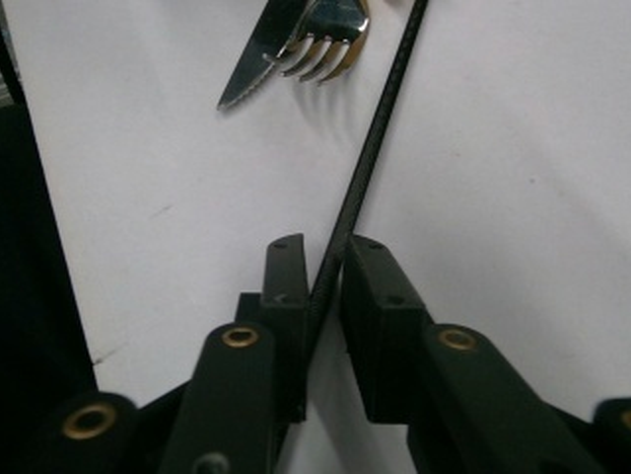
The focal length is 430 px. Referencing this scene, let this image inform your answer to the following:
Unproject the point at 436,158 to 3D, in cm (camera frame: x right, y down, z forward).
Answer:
(3.5, -2.3, 13.0)

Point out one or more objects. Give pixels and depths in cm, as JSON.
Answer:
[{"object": "chopstick", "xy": [375, 129], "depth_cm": 13.4}]

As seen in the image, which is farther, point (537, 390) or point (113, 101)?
point (113, 101)

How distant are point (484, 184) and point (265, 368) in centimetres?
9.2

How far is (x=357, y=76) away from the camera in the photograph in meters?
0.144

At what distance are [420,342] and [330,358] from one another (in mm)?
40

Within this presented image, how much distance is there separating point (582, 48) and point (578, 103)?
0.077 feet

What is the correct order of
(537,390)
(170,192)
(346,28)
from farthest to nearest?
(346,28), (170,192), (537,390)

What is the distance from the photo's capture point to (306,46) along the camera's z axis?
0.146 m

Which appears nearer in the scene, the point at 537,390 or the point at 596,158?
the point at 537,390

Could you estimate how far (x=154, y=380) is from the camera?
0.345ft

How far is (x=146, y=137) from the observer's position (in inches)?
5.37

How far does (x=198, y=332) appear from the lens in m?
0.110

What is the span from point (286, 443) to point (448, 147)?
0.307 ft

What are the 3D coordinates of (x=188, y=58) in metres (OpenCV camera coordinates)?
(-0.046, -0.064, 0.150)

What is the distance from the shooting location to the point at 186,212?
125 mm

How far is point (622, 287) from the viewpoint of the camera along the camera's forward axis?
4.44 inches

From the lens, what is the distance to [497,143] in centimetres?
13.2
